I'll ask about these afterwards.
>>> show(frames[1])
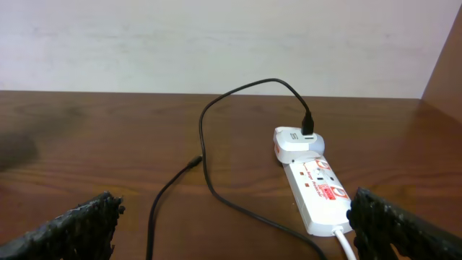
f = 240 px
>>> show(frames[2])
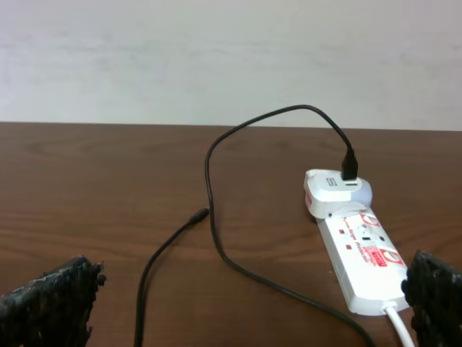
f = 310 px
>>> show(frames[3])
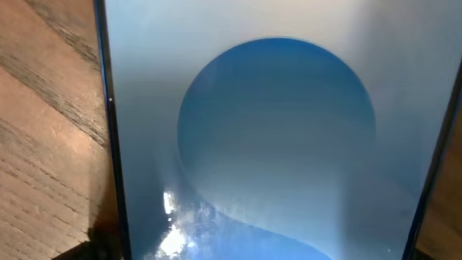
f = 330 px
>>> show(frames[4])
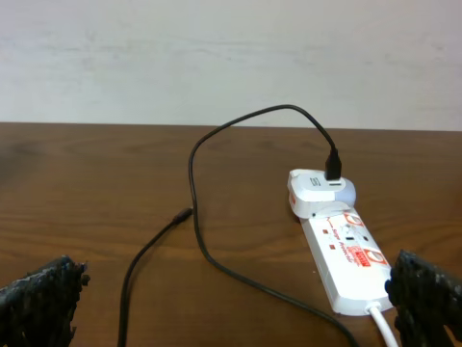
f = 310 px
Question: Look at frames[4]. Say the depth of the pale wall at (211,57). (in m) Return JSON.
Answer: {"value_m": 0.550}

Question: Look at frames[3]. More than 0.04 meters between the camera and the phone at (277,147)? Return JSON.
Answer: {"value": true}

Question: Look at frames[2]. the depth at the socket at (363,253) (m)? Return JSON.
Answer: {"value_m": 0.291}

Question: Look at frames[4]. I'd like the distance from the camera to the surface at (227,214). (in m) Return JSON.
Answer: {"value_m": 0.385}

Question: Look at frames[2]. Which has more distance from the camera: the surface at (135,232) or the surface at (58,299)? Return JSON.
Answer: {"value": "surface at (135,232)"}

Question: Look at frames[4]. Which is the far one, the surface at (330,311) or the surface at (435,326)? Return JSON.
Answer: {"value": "surface at (330,311)"}

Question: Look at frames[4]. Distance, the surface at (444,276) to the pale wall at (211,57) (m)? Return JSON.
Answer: {"value_m": 0.533}

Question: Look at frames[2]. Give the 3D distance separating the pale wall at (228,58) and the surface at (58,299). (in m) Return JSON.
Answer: {"value_m": 0.530}

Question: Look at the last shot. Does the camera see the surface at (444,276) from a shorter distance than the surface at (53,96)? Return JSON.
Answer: {"value": true}

